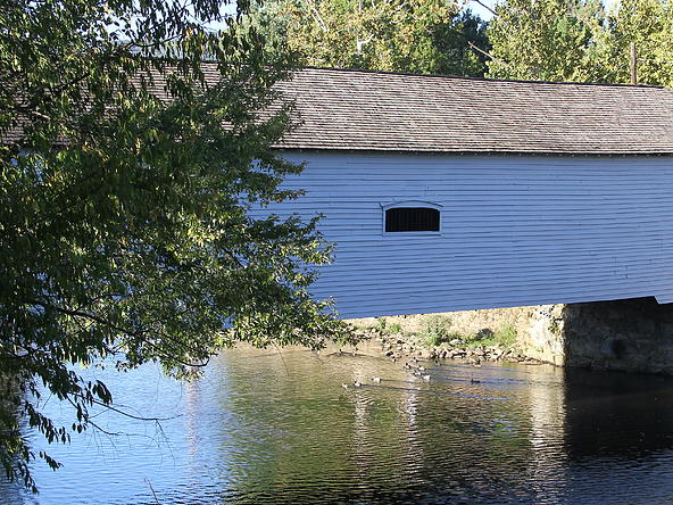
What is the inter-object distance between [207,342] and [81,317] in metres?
1.28

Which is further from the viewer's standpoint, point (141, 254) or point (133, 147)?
point (141, 254)

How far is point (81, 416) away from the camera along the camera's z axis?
24.4 feet

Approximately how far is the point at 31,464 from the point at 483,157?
8886 millimetres

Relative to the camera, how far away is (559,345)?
972 inches

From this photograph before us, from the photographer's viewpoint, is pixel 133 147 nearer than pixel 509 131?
Yes

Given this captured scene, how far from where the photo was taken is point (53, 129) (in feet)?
23.5

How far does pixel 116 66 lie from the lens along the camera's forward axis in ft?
27.6

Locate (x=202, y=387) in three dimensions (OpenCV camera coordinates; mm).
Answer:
(-2618, 2647, 20703)

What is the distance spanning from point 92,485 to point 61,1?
332 inches

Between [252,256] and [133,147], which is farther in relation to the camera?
[252,256]

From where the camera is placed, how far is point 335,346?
88.3 ft

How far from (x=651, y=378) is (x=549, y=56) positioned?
1357cm

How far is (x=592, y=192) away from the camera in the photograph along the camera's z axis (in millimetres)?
19365

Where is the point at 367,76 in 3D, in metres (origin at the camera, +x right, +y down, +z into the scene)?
(0.58, -3.26, 19.19)

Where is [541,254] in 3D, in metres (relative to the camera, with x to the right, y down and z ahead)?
(3.79, 0.03, 19.01)

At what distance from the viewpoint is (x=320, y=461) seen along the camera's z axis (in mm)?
15851

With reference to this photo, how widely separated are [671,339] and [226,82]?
14783 mm

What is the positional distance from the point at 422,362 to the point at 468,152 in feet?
27.4

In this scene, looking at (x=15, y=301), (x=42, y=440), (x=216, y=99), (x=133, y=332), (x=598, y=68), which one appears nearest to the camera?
(x=15, y=301)

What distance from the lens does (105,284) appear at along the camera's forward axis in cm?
948

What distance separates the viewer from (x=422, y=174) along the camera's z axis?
1754 centimetres

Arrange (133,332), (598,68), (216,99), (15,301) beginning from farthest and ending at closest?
(598,68)
(216,99)
(133,332)
(15,301)
